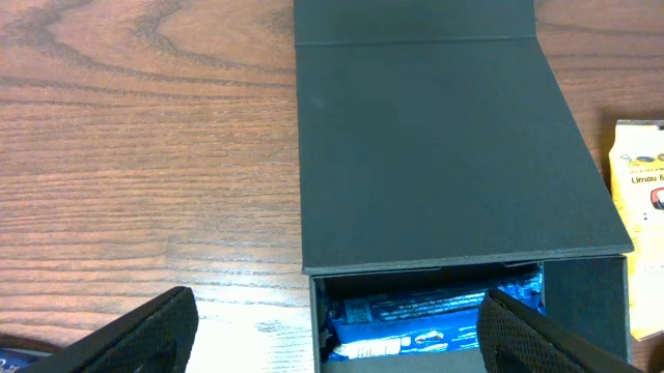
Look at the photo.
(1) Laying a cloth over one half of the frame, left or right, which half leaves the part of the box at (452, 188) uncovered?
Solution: Left
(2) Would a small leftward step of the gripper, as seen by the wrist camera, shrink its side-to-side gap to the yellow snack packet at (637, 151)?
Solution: No
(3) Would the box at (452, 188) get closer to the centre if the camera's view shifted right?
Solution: Yes
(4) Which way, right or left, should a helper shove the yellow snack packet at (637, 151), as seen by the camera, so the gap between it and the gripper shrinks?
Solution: Left
